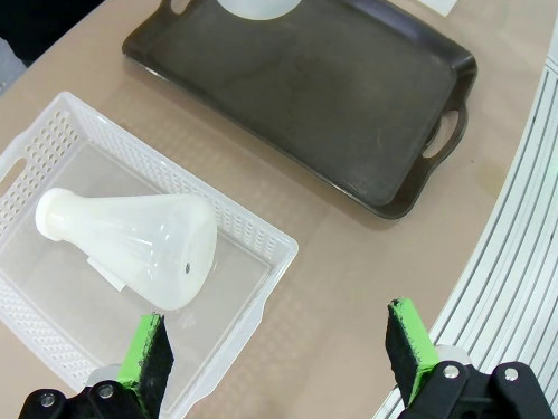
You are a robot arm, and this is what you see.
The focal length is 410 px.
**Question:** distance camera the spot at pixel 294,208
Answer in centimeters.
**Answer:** 42.6 cm.

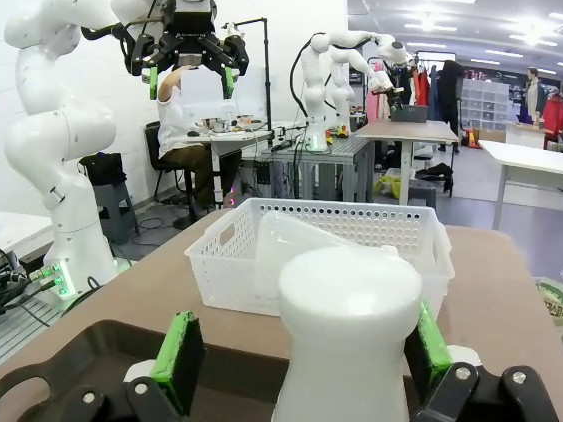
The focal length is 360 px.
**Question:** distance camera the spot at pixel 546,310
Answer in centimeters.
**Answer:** 35.4 cm.

